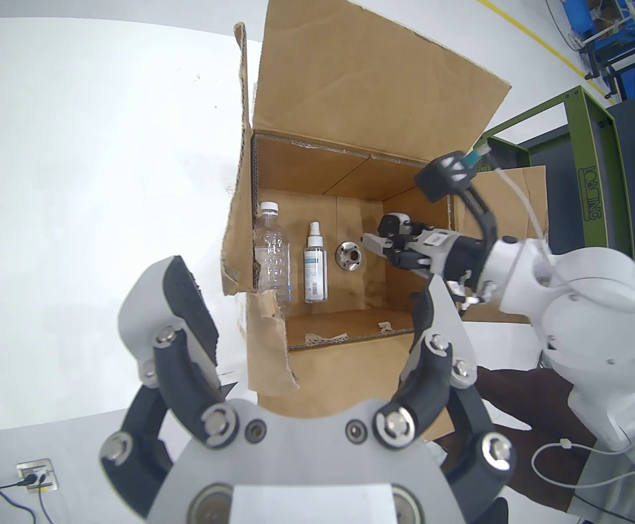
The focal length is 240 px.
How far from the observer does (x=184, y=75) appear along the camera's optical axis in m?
0.365

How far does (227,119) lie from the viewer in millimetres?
389

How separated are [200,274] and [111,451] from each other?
33.0 centimetres

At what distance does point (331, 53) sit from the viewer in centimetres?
20.3

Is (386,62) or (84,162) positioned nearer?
(386,62)

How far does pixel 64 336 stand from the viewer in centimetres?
29.7

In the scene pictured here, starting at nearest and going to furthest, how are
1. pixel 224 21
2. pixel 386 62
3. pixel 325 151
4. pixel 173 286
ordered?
pixel 173 286, pixel 386 62, pixel 325 151, pixel 224 21

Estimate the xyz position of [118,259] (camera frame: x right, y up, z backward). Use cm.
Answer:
(-27.0, 0.8, -32.7)

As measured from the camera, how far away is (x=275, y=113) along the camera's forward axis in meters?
0.242

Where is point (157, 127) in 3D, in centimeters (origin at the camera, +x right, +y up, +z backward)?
(-23.2, 21.1, -35.0)

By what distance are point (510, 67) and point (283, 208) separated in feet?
9.599

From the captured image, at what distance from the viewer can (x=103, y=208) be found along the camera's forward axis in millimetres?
322

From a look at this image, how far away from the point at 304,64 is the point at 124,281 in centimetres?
35.2

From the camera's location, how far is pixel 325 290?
0.408 m

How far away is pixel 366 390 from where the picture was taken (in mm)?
261

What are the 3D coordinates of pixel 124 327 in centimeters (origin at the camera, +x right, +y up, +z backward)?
(-6.2, -2.1, -7.8)

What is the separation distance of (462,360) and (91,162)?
18.43 inches

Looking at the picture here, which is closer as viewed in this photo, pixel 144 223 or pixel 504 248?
pixel 504 248

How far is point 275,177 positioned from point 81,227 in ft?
0.920

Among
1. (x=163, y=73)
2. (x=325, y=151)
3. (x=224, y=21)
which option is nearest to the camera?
(x=325, y=151)

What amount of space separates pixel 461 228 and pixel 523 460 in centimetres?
72.2

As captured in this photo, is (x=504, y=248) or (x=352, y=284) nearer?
(x=504, y=248)

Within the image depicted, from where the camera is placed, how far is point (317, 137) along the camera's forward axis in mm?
275
